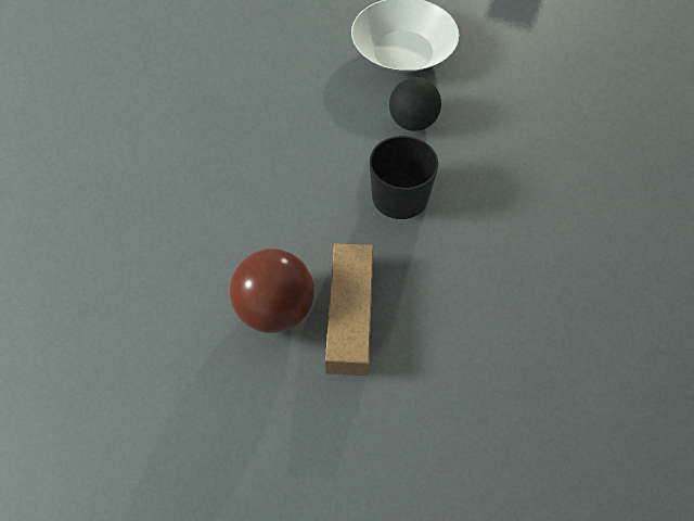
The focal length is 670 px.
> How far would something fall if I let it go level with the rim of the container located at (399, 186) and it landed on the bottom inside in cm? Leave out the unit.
3.9
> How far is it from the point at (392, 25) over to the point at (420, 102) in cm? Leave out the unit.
13.1
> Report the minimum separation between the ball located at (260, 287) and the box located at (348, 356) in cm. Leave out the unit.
1.1
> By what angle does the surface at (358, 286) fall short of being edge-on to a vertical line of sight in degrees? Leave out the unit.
90
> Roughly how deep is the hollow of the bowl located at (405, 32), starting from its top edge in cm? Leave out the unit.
2.0
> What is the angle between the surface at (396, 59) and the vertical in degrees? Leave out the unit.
90
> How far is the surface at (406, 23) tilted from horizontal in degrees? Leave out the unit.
44
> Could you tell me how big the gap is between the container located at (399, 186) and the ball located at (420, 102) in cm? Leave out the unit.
3.3
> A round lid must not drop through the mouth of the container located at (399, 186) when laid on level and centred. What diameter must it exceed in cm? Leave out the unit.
4.8
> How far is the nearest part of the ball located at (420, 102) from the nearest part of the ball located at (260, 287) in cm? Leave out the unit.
15.7
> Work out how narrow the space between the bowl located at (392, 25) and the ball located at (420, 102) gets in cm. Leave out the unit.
1.5
